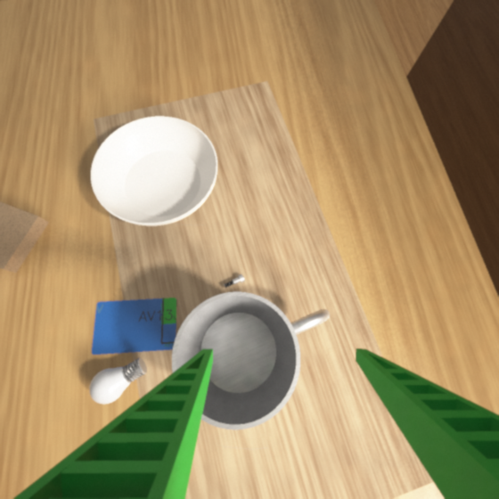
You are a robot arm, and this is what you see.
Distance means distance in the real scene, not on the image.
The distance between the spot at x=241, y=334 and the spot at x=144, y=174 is 23 centimeters.
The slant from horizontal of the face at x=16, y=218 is 0 degrees.
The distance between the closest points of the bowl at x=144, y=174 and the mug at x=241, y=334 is 10 centimeters.
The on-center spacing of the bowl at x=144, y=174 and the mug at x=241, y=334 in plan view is 22 centimeters.
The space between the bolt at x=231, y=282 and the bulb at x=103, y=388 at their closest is 11 centimeters.
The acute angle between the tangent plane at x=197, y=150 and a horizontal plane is 47 degrees.
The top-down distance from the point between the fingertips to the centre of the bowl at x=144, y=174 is 22 centimeters.
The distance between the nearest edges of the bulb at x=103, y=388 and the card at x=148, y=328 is 1 centimeter.
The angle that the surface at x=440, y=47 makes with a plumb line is 0 degrees.
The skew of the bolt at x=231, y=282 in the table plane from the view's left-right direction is 26 degrees.
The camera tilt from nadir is 18 degrees.
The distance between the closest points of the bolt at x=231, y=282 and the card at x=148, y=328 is 5 centimeters.
